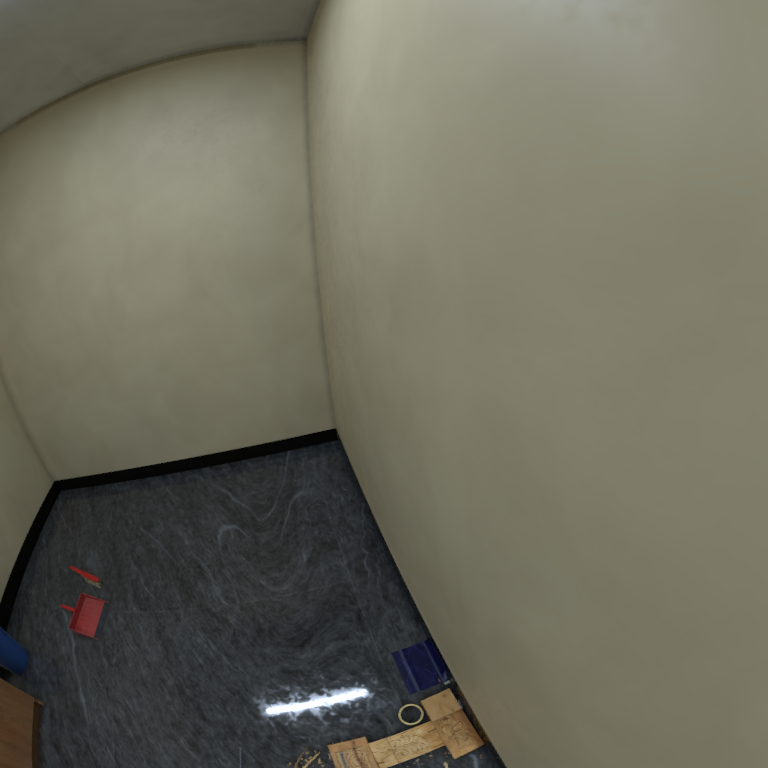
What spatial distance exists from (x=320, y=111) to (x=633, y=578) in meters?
1.805

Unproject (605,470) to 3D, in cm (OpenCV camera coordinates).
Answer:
(23.4, 9.1, 29.0)

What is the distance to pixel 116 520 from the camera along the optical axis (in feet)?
5.236

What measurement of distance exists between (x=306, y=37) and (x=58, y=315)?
224.7 centimetres

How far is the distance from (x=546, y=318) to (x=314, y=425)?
211.5 centimetres

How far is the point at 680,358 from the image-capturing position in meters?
0.194

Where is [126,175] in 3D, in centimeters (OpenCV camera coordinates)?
(-144.3, -116.9, 120.4)

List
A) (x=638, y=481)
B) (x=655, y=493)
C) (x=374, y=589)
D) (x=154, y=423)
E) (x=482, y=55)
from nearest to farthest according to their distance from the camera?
(x=655, y=493)
(x=638, y=481)
(x=482, y=55)
(x=374, y=589)
(x=154, y=423)

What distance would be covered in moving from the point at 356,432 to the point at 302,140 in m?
1.655

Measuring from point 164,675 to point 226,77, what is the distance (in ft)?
9.913

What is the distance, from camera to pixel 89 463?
1773mm

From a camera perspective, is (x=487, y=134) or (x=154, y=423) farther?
(x=154, y=423)

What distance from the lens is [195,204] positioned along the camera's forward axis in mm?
1451

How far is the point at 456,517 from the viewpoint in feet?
2.226

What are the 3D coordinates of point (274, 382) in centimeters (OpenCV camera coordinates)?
(-70.8, -1.0, 207.5)

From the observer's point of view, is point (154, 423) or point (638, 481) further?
point (154, 423)

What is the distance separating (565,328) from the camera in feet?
1.045

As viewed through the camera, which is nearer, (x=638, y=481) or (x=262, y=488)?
(x=638, y=481)

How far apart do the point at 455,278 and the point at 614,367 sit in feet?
1.014

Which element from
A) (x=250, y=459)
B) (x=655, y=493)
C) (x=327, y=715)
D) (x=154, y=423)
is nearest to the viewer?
(x=655, y=493)

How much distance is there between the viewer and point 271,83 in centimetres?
126.0

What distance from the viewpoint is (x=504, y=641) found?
1.724ft

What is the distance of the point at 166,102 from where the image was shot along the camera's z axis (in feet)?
3.583
